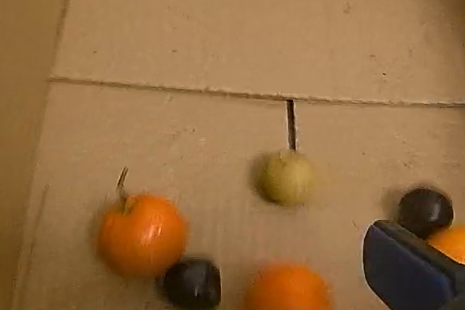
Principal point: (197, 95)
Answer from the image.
Determine the vector, in m, from the camera's origin to the dark plum, with components along x right, y down, z forward.
(0.006, 0.083, 0.238)
